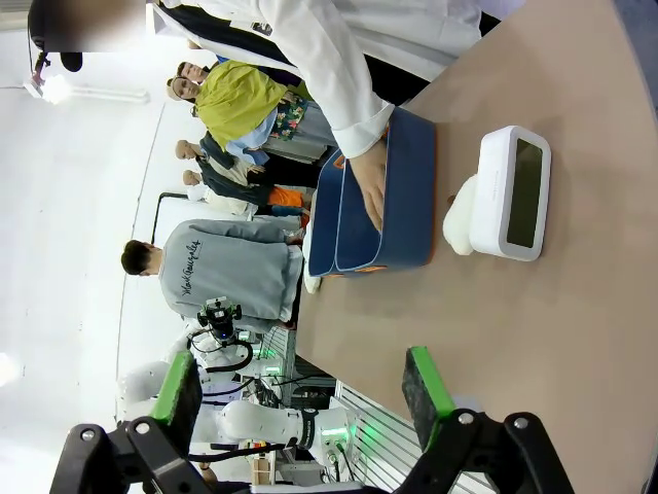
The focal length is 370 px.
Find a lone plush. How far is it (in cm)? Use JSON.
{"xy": [463, 220], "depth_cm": 40.2}
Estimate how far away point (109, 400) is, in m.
4.215
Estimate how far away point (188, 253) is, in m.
1.628
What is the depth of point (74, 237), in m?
4.256
